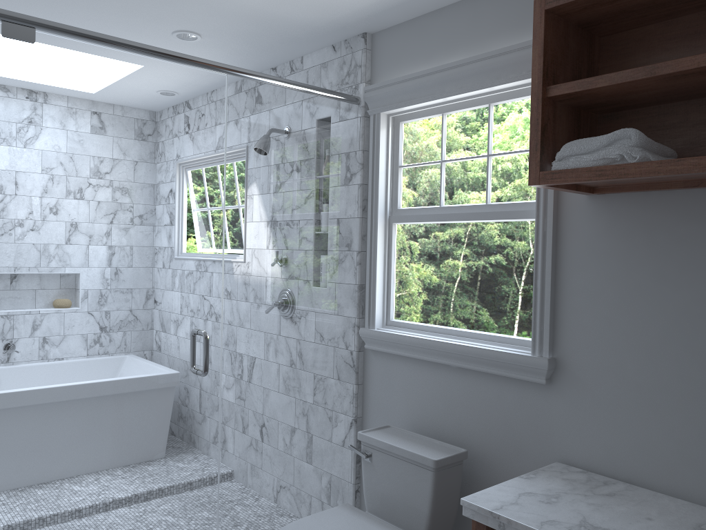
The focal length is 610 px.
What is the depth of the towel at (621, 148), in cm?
182.8
